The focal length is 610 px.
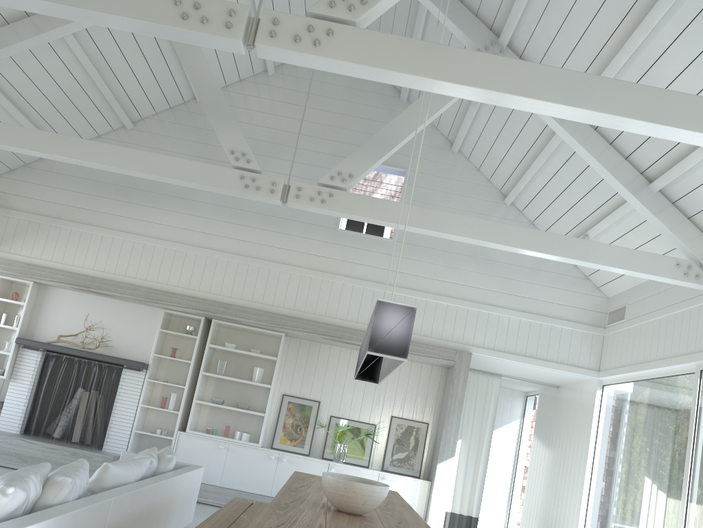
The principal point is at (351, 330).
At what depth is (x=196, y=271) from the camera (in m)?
7.70

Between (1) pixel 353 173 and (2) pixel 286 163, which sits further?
(2) pixel 286 163

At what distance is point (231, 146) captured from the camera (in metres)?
5.54

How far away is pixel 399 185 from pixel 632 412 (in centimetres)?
647

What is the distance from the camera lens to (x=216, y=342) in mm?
8021

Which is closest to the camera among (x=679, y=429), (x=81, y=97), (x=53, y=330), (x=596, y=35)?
(x=596, y=35)

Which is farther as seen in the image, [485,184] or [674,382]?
[485,184]

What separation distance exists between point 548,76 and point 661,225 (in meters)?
3.01

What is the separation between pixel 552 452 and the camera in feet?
28.6

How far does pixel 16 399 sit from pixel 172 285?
2348mm

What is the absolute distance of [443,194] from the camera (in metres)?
7.95

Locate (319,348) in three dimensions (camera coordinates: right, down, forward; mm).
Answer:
(-419, 232, 7947)

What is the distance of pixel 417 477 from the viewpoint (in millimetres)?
7671

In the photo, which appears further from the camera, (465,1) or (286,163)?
(286,163)

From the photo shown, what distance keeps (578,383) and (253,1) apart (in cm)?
627

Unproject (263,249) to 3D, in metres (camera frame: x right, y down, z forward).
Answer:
(-1.13, -1.03, 7.76)

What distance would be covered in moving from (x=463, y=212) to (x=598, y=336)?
235cm

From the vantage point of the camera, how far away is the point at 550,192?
707 centimetres

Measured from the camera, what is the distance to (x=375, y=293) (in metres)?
7.73

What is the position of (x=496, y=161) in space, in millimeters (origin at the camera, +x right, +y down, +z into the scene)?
(1805, -2093, 7524)

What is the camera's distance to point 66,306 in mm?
7680

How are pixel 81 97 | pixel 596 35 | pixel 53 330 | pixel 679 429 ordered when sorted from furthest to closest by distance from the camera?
pixel 53 330, pixel 81 97, pixel 679 429, pixel 596 35

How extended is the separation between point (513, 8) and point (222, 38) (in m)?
3.23
